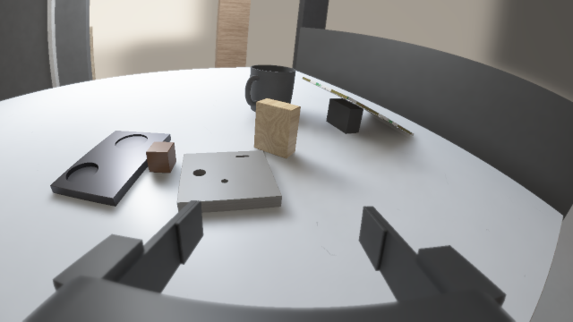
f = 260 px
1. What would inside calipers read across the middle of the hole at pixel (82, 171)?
1.8 inches.
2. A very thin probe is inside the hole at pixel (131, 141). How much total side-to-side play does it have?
1.9 inches.
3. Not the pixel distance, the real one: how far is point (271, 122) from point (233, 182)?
4.1 inches.
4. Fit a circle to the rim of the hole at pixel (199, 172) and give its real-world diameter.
0.6 inches.
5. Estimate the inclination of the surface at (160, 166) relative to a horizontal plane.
90 degrees.
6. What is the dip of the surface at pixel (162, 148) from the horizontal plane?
1 degree.
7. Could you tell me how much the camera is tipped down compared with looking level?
29 degrees.
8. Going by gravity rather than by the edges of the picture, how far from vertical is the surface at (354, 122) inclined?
0 degrees.
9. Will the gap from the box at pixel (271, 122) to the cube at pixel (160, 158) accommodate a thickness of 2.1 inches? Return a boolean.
True
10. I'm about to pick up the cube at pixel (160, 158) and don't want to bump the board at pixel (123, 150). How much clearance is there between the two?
0.2 inches.
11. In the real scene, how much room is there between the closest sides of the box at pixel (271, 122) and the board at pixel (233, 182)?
0.8 inches.
